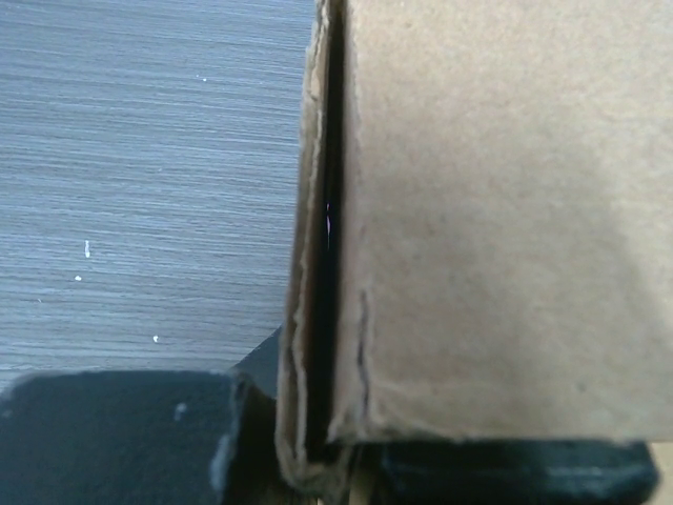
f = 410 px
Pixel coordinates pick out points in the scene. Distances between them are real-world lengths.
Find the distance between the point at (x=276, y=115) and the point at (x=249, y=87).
I'd say 0.032 meters.
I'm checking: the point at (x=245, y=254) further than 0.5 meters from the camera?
no
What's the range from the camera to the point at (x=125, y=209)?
0.239 meters or so.
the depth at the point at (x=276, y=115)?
It's about 0.283 meters away.
